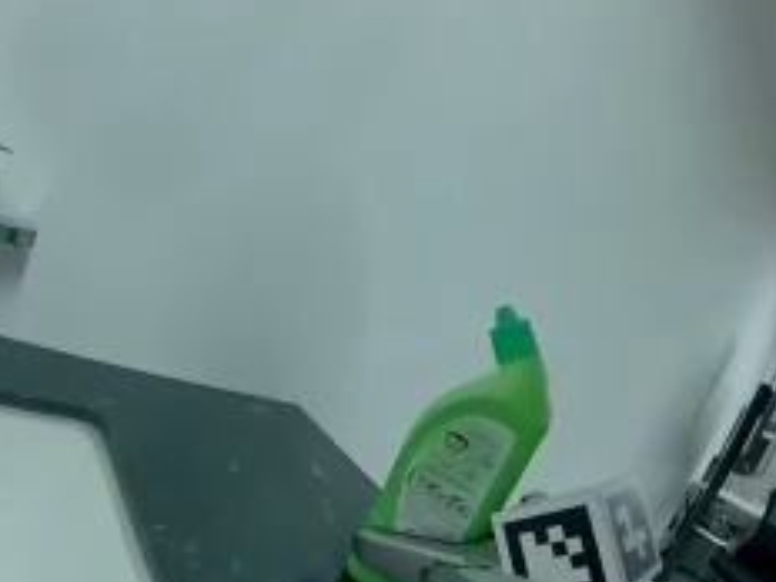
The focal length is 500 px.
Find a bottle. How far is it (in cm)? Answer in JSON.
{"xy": [469, 446], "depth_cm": 33.6}
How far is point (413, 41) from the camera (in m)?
0.599
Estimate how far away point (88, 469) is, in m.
0.330
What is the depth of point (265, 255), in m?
0.584
